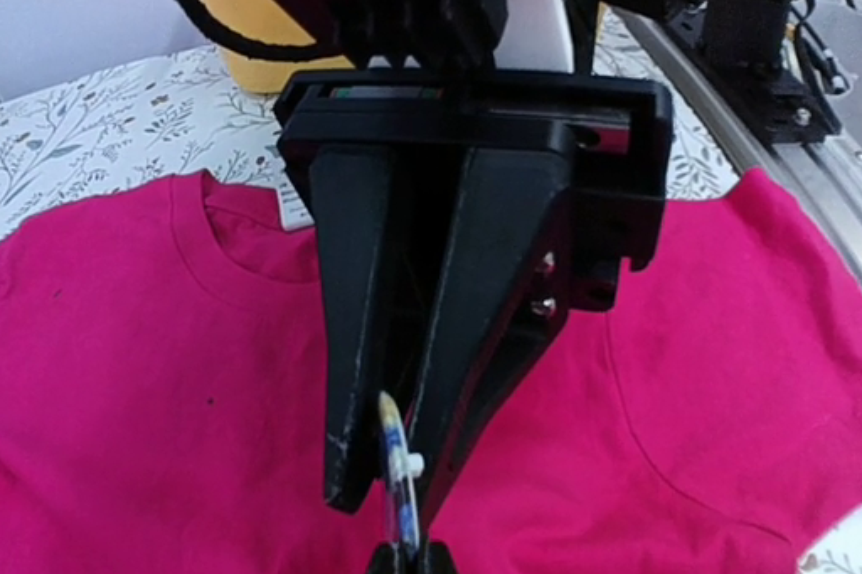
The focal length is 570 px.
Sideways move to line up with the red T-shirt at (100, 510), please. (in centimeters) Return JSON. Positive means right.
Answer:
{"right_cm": -12.0}
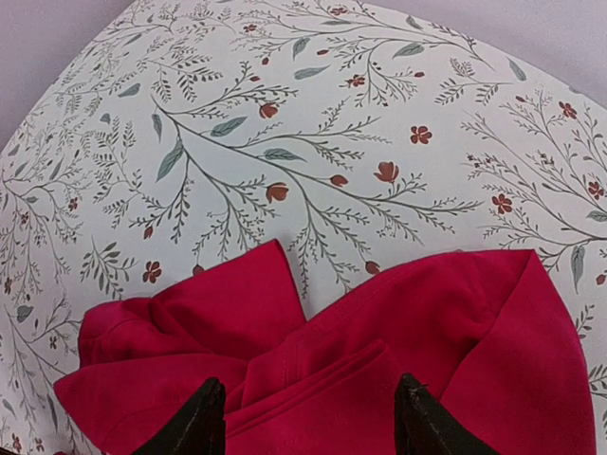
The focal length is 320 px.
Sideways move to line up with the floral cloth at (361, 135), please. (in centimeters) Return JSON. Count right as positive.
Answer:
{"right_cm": 3.9}
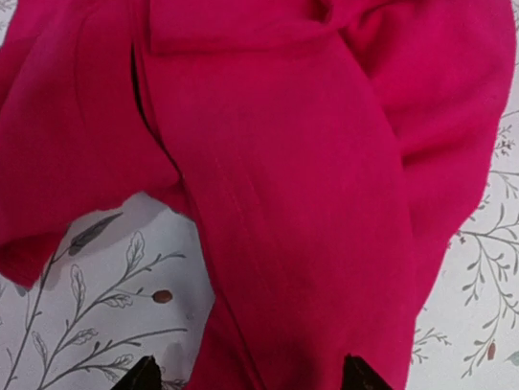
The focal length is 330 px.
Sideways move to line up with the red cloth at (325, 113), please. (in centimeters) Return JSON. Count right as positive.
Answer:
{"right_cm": 2.5}
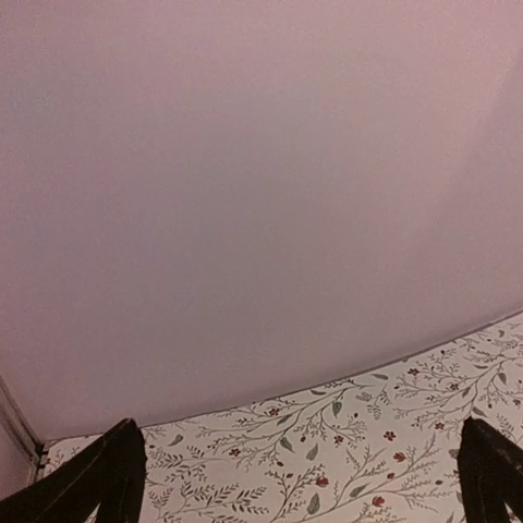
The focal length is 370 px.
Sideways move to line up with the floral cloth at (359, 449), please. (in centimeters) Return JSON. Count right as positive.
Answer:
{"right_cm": 7.6}
